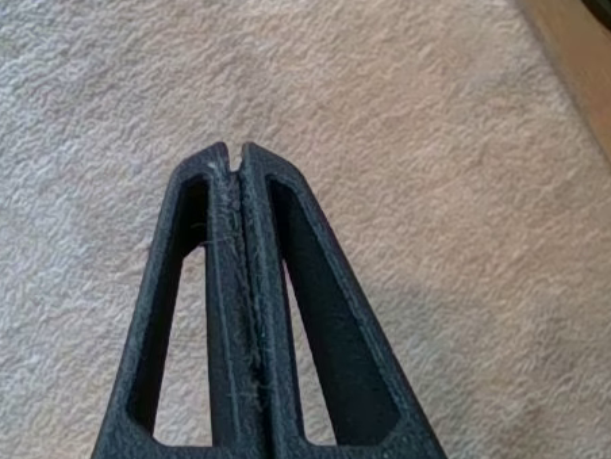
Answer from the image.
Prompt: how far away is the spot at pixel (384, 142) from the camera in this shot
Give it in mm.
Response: 690 mm

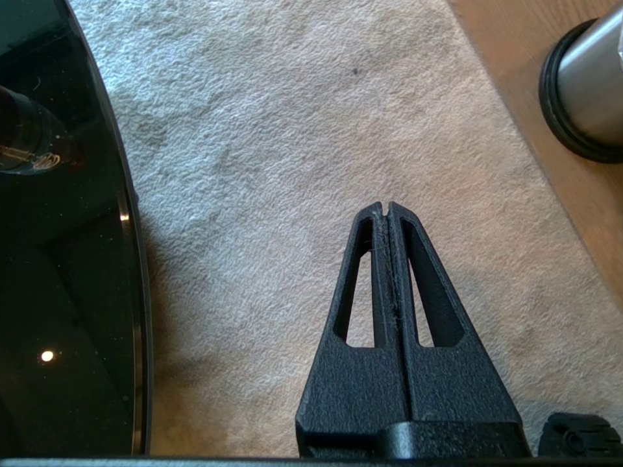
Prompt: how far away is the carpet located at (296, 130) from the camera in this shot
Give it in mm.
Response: 677 mm

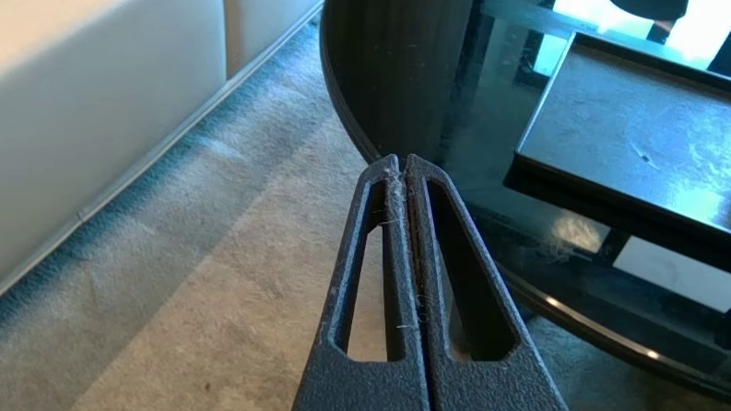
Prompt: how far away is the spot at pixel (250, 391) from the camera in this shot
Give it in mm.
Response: 856 mm

